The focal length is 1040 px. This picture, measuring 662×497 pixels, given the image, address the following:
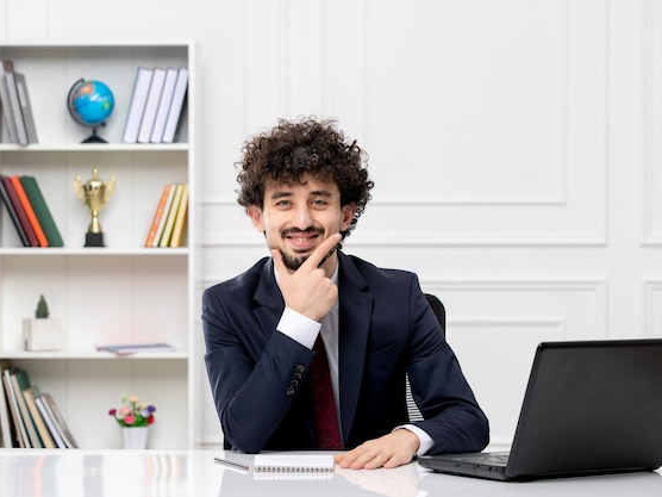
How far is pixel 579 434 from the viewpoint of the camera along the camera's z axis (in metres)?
1.50

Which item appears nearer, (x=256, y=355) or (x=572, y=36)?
(x=256, y=355)

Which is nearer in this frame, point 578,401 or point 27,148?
point 578,401

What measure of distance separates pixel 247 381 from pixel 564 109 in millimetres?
2494

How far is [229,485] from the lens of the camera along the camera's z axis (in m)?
1.46

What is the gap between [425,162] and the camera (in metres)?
3.98

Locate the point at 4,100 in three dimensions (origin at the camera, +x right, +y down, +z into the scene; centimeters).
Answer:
(-119, -54, 379)

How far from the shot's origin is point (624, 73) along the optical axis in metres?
3.98

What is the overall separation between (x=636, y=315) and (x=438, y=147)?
996mm

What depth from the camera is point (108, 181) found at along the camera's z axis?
3.96 m

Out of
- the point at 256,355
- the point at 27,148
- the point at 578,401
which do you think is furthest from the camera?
the point at 27,148

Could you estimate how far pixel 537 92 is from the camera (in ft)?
13.1

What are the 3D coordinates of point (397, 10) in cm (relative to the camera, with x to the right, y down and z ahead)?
(25, -92, 399)

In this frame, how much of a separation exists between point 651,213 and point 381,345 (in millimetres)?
2271

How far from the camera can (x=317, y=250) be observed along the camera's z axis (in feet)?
6.55

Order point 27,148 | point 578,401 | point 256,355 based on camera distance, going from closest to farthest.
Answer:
point 578,401 → point 256,355 → point 27,148

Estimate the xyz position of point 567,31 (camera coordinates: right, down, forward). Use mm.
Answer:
(909, -833, 3975)

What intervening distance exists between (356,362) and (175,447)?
85.1 inches

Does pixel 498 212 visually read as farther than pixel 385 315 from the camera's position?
Yes

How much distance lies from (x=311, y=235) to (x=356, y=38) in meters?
2.11

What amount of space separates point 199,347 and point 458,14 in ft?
5.29

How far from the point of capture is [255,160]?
2.13 metres

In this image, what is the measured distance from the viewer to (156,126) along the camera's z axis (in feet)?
12.6
